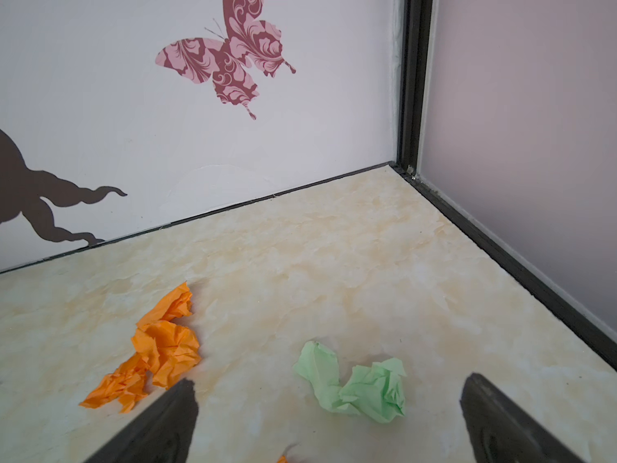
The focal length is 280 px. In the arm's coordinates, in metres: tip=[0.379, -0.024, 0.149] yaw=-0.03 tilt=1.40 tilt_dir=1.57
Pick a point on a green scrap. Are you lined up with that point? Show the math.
Green scrap: at (376, 392)
Spot straight below the gripper: below the picture
Offset right in the picture ≈ 0.021 m
Offset up in the picture ≈ 0.054 m
Picture right, in the arm's axes = (cos(yaw), sin(yaw)) = (cos(-0.03), sin(-0.03)) = (1.000, -0.030)
Picture up, in the arm's axes = (-sin(yaw), cos(yaw)) = (0.030, 1.000)
Move = offset right × picture right + offset up × picture up = 0.021 × (1.000, -0.030) + 0.054 × (0.030, 1.000) = (0.023, 0.053) m
Target = tip + move = (0.379, -0.024) + (0.023, 0.053) = (0.402, 0.029) m
Length of the move = √(0.023² + 0.053²) = 0.058 m
Lined up (within 0.02 m)? 0.058 ≥ 0.02, so no
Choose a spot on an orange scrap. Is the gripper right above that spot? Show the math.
Orange scrap: at (164, 345)
Spot straight below the gripper: below the picture
Offset right in the picture ≈ -0.167 m
Offset up in the picture ≈ 0.102 m
Picture right, in the arm's axes = (cos(yaw), sin(yaw)) = (cos(-0.03), sin(-0.03)) = (1.000, -0.030)
Picture up, in the arm's axes = (-sin(yaw), cos(yaw)) = (0.030, 1.000)
Move = offset right × picture right + offset up × picture up = -0.167 × (1.000, -0.030) + 0.102 × (0.030, 1.000) = (-0.164, 0.107) m
Target = tip + move = (0.379, -0.024) + (-0.164, 0.107) = (0.215, 0.083) m
Length of the move = √((-0.164)² + 0.107²) = 0.196 m
Lined up (within 0.02 m)? 0.196 ≥ 0.02, so no
